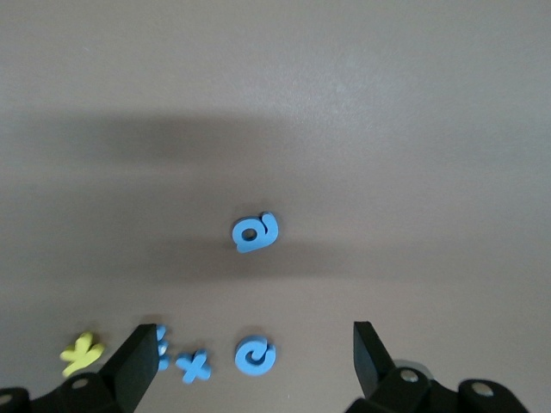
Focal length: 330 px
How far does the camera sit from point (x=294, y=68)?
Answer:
roughly 220 millimeters
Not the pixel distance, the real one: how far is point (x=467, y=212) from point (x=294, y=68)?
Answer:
roughly 168 millimeters
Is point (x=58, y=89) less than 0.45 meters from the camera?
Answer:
yes
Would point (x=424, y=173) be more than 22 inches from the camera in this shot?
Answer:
no
